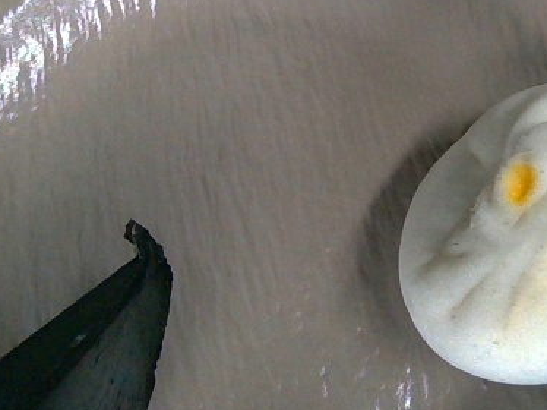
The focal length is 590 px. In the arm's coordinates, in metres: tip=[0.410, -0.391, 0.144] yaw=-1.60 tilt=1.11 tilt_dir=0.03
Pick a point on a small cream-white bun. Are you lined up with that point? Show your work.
Small cream-white bun: pixel (540, 223)
Spot straight below the gripper: (407, 276)
Error right in the image: about 0.023 m
Error up in the image: about 0.005 m
Image right, in the arm's axes = (cos(yaw), sin(yaw)) = (cos(-1.60), sin(-1.60)) = (-0.029, -1.000)
Image up, in the arm's axes = (-sin(yaw), cos(yaw)) = (1.000, -0.029)
Move = error right * image right + error up * image up = 0.023 * (-0.029, -1.000) + 0.005 * (1.000, -0.029) = (0.004, -0.023) m
New position = tip + move = (0.410, -0.391) + (0.004, -0.023) = (0.414, -0.414) m
Distance to move = sqrt(0.004^2 + (-0.023)^2) = 0.023 m
Lined up (within 0.02 m)? 0.023 >= 0.02, so no
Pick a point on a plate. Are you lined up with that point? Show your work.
Plate: pixel (221, 30)
Spot straight below the gripper: (407, 276)
Error right in the image: about -0.046 m
Error up in the image: about 0.073 m
Image right, in the arm's axes = (cos(yaw), sin(yaw)) = (cos(-1.60), sin(-1.60)) = (-0.029, -1.000)
Image up, in the arm's axes = (-sin(yaw), cos(yaw)) = (1.000, -0.029)
Move = error right * image right + error up * image up = -0.046 * (-0.029, -1.000) + 0.073 * (1.000, -0.029) = (0.074, 0.044) m
New position = tip + move = (0.410, -0.391) + (0.074, 0.044) = (0.484, -0.347) m
Distance to move = sqrt(0.074^2 + 0.044^2) = 0.086 m
Lined up (within 0.02 m)? 0.086 >= 0.02, so no
